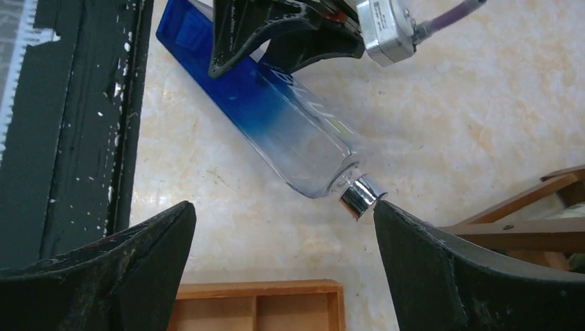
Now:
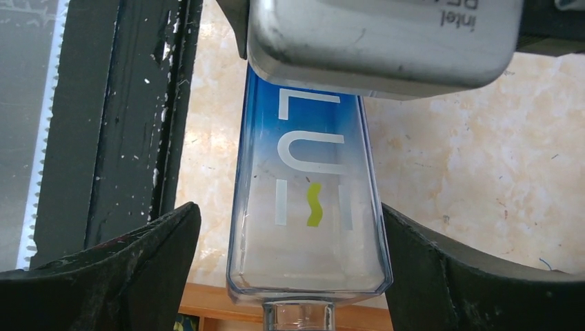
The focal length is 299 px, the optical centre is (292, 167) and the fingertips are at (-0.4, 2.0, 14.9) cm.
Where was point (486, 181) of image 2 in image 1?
[379, 168]
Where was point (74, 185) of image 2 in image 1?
[26, 209]
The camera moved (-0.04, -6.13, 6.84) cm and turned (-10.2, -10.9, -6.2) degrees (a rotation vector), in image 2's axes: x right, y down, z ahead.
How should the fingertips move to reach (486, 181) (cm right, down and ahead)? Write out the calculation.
Match in image 1: (379, 168)
Lens distortion: small
Without the rotation = (379, 168) rotated by (10.2, 10.9, 6.2) degrees = (449, 126)
Parallax in y = 126 - 181 = -55 px
Pixels from centre = 126 - 167 = -41 px
Depth = (focal length * move down - pixels from centre * move ahead) / parallax = (299 * (-6.13) - (-41) * 6.84) / (-55) = (-1832.87 - (-280.44)) / (-55) = -1552.43 / (-55) = 28.2 cm
Right of the camera = (x - centre x) * depth / focal length = (486 - 292) * 28.2 / 299 = 18.3 cm
Down from the camera = (y - centre y) * depth / focal length = (181 - 167) * 28.2 / 299 = 1.3 cm
From the fingertips = (right, down, depth) - fingertips = (18.3, 1.3, 28.2) - (-0.4, 2.0, 14.9) = (18.7, -0.7, 13.3) cm
Between the fingers? no
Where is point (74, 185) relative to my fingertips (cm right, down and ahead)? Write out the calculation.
Match in image 1: (26, 209)
Lens distortion: small
Without the rotation = (26, 209) rotated by (10.2, 10.9, 6.2) degrees = (114, 131)
Parallax in y = 131 - 185 = -54 px
Pixels from centre = 131 - 167 = -36 px
Depth = (focal length * move down - pixels from centre * move ahead) / parallax = (299 * (-6.13) - (-36) * 6.84) / (-54) = (-1832.87 - (-246.24)) / (-54) = -1586.63 / (-54) = 29.4 cm
Right of the camera ≈ -21.8 cm
Down from the camera ≈ 1.8 cm
From the fingertips = (right, down, depth) - fingertips = (-21.8, 1.8, 29.4) - (-0.4, 2.0, 14.9) = (-21.4, -0.2, 14.5) cm
Between the fingers? no
